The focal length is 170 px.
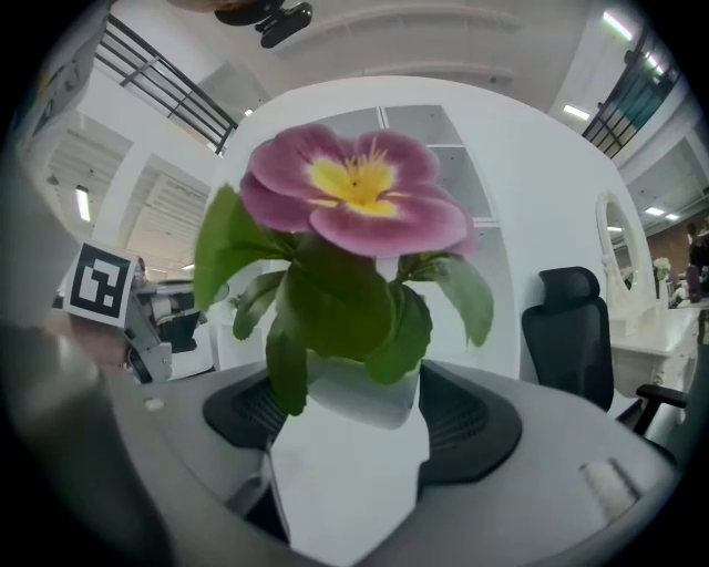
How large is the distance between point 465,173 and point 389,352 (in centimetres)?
69.3

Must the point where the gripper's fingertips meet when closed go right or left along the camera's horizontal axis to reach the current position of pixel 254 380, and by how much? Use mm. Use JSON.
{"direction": "left", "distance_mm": 34}

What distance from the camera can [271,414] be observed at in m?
0.062

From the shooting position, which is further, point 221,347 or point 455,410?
point 221,347

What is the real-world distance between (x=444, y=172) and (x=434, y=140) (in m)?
0.283

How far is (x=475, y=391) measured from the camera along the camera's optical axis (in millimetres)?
47

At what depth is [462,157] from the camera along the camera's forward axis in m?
0.463

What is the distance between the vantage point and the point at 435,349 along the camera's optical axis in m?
0.589

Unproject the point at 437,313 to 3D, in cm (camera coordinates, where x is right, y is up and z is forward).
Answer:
(31.4, -13.4, 61.2)

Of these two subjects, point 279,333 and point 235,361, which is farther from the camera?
point 235,361

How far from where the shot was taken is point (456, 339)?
57.4 centimetres

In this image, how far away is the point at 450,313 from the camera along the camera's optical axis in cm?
60.1

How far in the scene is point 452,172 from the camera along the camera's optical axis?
0.554 meters

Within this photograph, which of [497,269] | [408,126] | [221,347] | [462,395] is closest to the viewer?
[462,395]

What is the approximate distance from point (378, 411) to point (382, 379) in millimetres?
26

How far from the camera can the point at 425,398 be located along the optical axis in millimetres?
73

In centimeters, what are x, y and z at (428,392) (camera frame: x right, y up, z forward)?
(3.6, -5.7, 7.2)

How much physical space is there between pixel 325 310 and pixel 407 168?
63 mm

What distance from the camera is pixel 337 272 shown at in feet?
0.185

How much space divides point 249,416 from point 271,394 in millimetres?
16

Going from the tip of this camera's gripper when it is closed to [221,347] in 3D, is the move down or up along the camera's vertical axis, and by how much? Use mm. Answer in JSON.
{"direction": "down", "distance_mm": 202}

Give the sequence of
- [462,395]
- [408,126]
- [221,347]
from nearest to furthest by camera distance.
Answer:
[462,395]
[221,347]
[408,126]

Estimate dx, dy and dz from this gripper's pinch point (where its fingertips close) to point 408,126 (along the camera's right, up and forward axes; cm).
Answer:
(24.8, 77.1, 49.6)

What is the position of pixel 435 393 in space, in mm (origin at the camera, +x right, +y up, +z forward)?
(37, -54, 66)

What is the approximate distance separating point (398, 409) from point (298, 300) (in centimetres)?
7.0

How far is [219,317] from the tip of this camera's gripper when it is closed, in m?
0.663
